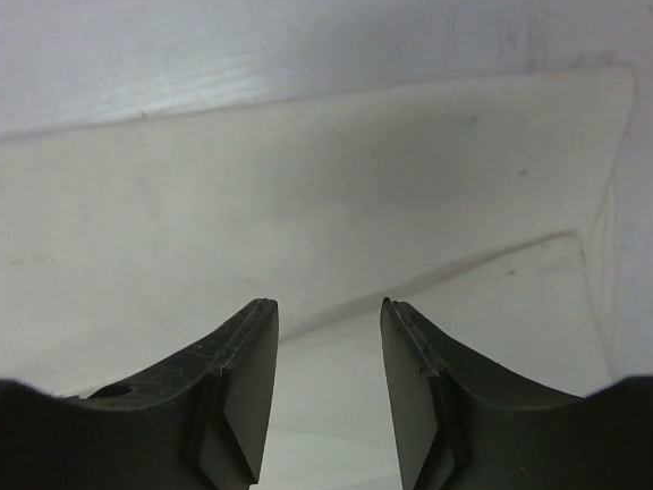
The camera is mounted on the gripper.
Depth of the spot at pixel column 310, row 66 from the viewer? 0.190 m
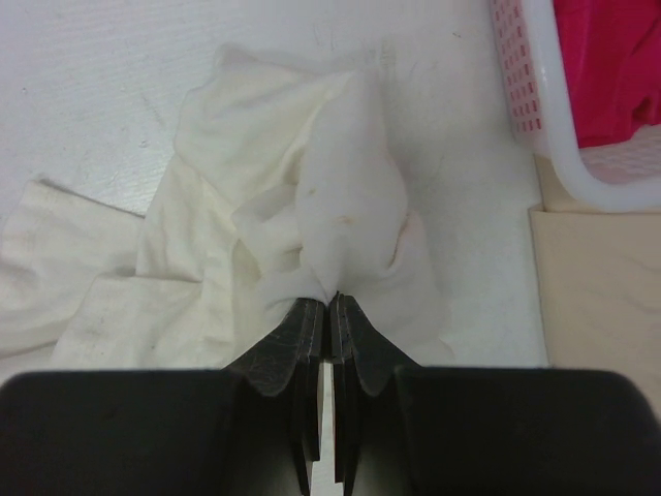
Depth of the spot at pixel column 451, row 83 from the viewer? 0.286 m
